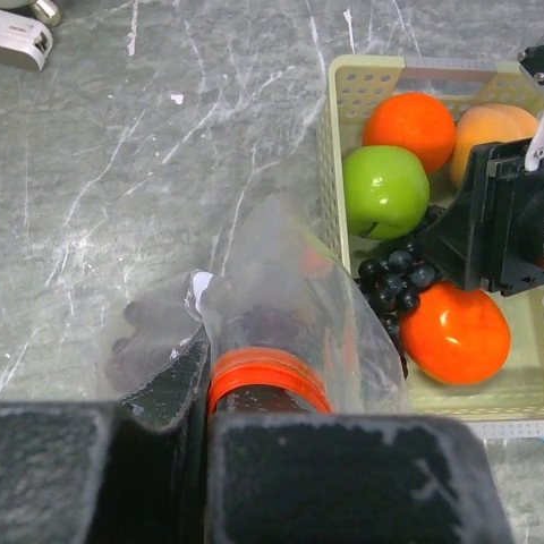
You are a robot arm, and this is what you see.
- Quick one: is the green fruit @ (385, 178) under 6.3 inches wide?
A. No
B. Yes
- B
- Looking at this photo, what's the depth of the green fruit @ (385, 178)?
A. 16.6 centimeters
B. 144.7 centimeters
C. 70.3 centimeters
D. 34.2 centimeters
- D
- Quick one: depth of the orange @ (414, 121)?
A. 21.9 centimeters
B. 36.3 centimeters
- B
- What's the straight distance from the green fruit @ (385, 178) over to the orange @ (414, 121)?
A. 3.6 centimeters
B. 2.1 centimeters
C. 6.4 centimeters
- C
